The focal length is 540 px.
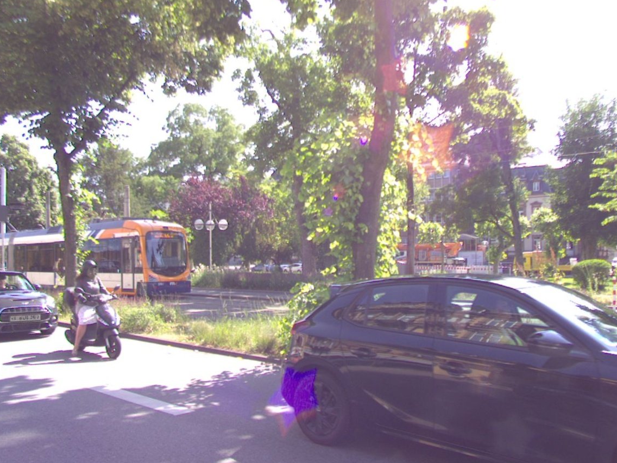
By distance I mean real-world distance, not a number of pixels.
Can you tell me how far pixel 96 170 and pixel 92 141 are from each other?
30184 millimetres

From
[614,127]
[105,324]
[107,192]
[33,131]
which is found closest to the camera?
[105,324]

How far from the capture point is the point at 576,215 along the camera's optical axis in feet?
133

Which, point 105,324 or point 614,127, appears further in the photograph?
point 614,127

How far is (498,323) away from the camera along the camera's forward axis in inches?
185

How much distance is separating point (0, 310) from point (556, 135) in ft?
140

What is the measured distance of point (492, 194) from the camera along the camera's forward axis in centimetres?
4206

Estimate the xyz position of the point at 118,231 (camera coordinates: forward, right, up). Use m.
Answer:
(22.40, -7.89, -0.02)

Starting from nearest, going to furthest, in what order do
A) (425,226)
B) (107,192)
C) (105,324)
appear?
(105,324) → (425,226) → (107,192)

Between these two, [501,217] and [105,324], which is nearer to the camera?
[105,324]

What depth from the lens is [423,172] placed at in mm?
8857

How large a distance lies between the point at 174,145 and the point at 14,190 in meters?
17.9

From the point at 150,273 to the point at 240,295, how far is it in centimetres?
491

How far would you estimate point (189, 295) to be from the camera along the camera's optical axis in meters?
23.3

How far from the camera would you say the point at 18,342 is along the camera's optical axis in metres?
10.6

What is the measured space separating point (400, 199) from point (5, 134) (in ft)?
209

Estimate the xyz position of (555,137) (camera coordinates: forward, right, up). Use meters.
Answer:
(43.76, 19.70, 7.26)

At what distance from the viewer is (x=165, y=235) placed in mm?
22387

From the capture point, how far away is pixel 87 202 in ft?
47.5

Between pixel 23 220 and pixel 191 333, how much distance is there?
54995mm

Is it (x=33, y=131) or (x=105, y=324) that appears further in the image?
(x=33, y=131)

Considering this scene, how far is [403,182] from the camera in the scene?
868cm

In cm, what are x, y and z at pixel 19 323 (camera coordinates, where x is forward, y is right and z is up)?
(1082, -586, -180)
